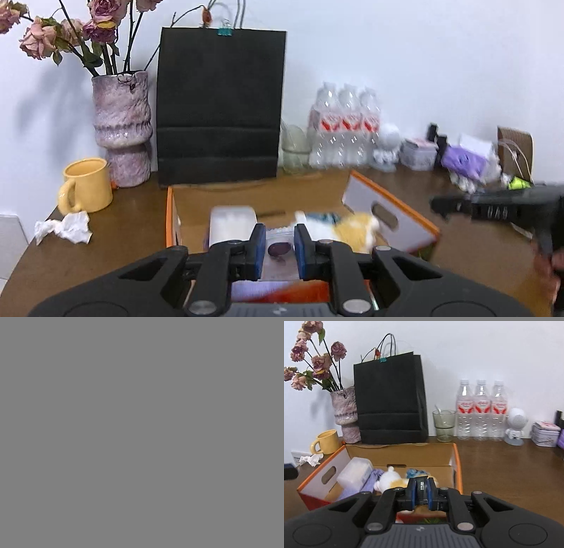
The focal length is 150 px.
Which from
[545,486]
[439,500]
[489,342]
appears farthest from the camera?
[489,342]

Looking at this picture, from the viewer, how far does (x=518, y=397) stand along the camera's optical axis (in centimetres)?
50.5

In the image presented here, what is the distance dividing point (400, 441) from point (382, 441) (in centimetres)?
7.5

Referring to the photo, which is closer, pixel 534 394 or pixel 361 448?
pixel 361 448

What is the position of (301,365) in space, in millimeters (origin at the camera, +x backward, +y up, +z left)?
(-641, 436, 739)

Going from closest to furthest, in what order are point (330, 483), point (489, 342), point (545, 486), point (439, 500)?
point (439, 500) < point (545, 486) < point (330, 483) < point (489, 342)

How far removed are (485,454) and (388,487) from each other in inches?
12.97

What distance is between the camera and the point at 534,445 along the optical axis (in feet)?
1.584

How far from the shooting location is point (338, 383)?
1.867 ft

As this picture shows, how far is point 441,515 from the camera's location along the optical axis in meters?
0.188

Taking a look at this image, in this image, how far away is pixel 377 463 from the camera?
17.32 inches

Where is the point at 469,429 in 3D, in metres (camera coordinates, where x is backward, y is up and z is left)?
(-0.560, 0.021, -0.169)

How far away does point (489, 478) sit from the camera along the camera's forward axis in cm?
35.1

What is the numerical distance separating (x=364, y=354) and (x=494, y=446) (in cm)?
65.1

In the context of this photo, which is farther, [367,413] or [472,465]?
[367,413]

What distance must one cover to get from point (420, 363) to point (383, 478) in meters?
0.411

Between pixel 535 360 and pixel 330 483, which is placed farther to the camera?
pixel 535 360

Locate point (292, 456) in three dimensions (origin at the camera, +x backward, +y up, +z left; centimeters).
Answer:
(-99.8, -17.0, 118.1)

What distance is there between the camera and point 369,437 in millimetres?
578

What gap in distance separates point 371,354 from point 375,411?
253 millimetres

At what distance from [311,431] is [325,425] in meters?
0.177

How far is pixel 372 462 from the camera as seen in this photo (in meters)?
0.441

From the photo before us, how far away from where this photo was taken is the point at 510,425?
0.503 meters
